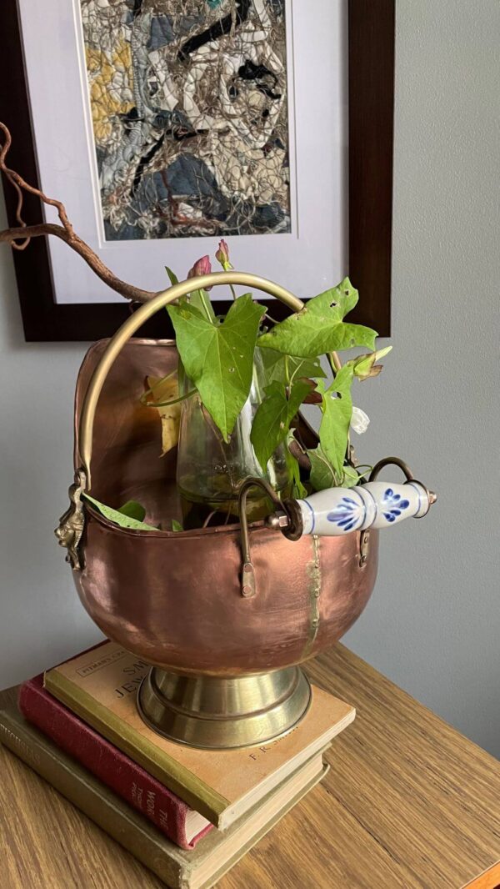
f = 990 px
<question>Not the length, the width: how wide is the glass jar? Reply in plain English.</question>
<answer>Roughly 8.4 centimeters.</answer>
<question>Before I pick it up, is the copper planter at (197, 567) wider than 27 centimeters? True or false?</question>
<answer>false</answer>
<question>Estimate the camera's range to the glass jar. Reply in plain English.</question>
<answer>It's 75.4 centimeters away.</answer>
